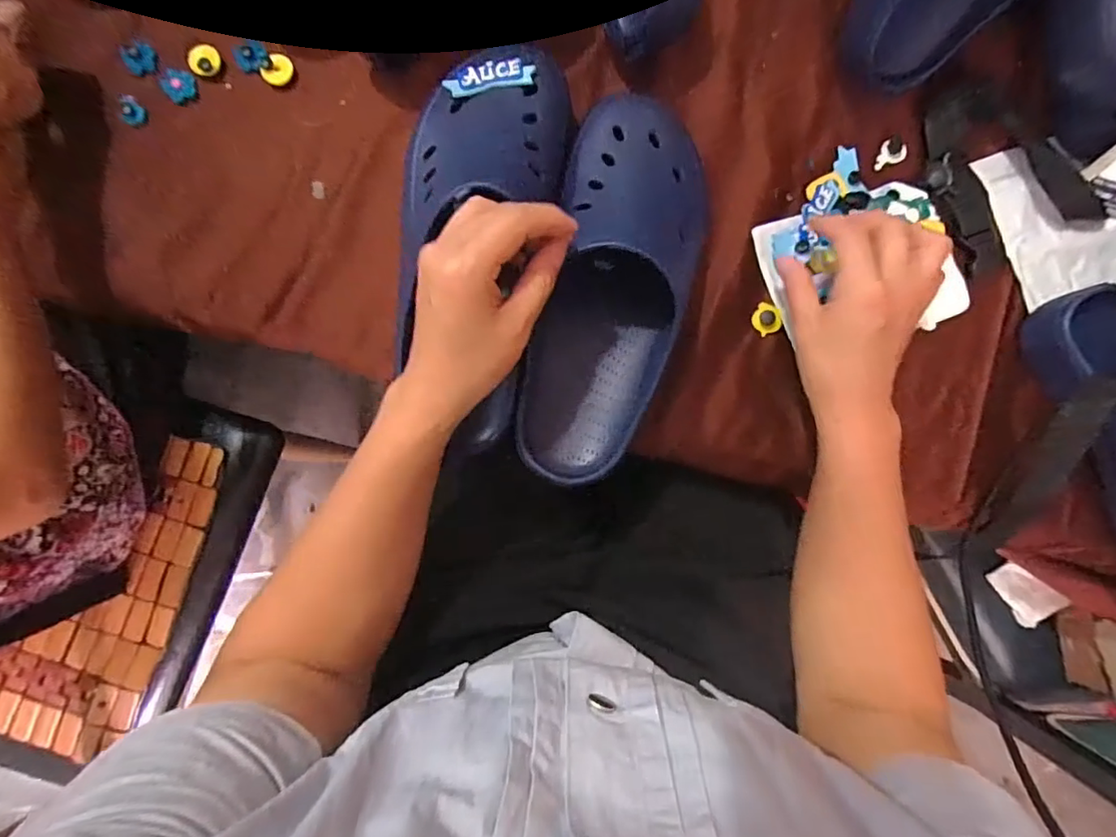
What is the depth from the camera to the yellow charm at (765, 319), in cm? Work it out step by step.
Edges: (765, 301), (765, 337)
Actual size across the view ≈ 2.8 cm
Apparent size = 337 - 301 = 36 px
Focal length ≈ 550 px
Distance = focal length × actual size / apparent size = 550 × 2.8 / 36 = 42.8 cm
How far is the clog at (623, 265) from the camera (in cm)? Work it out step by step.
Edges: (656, 100), (568, 484)
Actual size across the view ≈ 28.5 cm
Apparent size = √((656 - 568)² + (484 - 100)²) = 394 px
Distance = focal length × actual size / apparent size = 550 × 28.5 / 394 = 39.8 cm
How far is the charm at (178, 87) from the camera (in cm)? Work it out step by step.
Edges: (159, 86), (198, 86)
Actual size across the view ≈ 3.1 cm
Apparent size = 198 - 159 = 39 px
Distance = focal length × actual size / apparent size = 550 × 3.1 / 39 = 43.7 cm
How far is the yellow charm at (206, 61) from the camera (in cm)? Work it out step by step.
Edges: (186, 61), (222, 61)
Actual size across the view ≈ 2.9 cm
Apparent size = 222 - 186 = 36 px
Distance = focal length × actual size / apparent size = 550 × 2.9 / 36 = 44.3 cm
